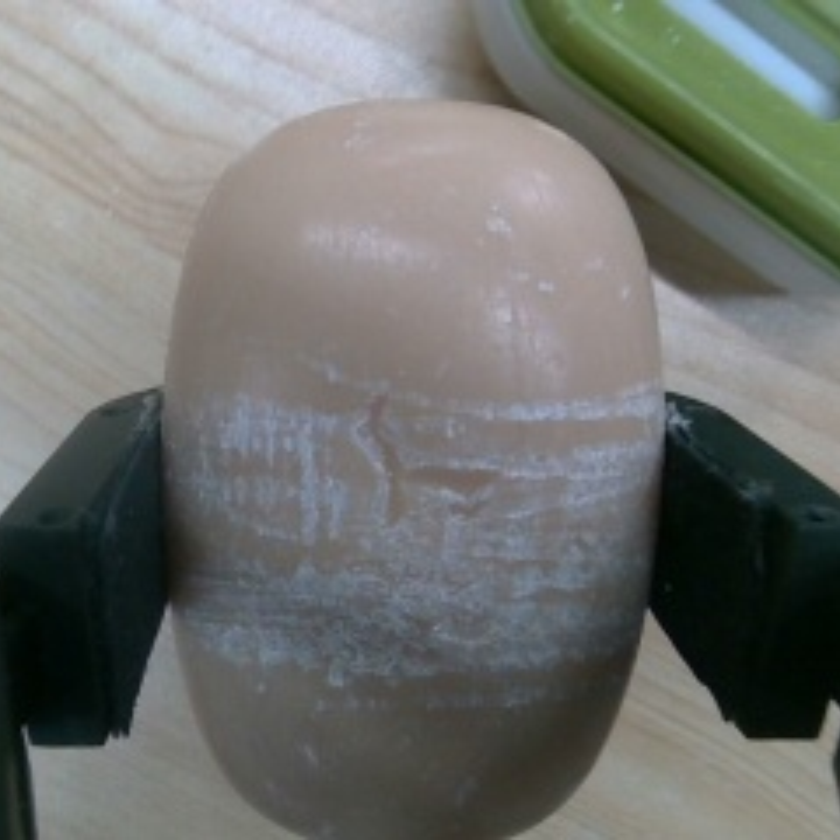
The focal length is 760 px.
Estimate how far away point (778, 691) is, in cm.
7.3
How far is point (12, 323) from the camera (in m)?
0.140
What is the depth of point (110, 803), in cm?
15.6
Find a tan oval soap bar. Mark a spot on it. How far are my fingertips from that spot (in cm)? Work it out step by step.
Where the fingertips would meet: at (415, 478), depth ≈ 11.2 cm
Tan oval soap bar: at (411, 425), depth ≈ 7.0 cm
Forward = object depth - fingertip depth = 7.0 - 11.2 = -4.2 cm
Right of the fingertips ≈ -0.4 cm
Down from the fingertips ≈ -0.8 cm
Total distance = √(forward² + right² + down²) = √((-4.2)² + (-0.4)² + (-0.8)²) = 4.3 cm
